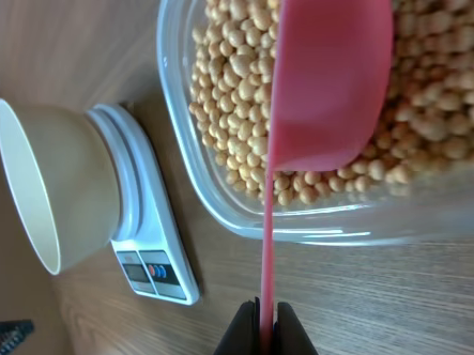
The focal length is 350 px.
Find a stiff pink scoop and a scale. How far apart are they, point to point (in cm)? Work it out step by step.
Stiff pink scoop: pixel (336, 37), depth ≈ 9.9 cm
Scale: pixel (146, 240), depth ≈ 35.1 cm
Difference across the image ≈ 17.0 cm
Depth difference = 35.1 − 9.9 = 25.2 cm
Total distance = √(difference across the image² + depth difference²) = √(17.0² + 25.2²) = 30.4 cm
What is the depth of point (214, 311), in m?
0.334
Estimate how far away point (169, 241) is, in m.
0.325
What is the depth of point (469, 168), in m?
0.104
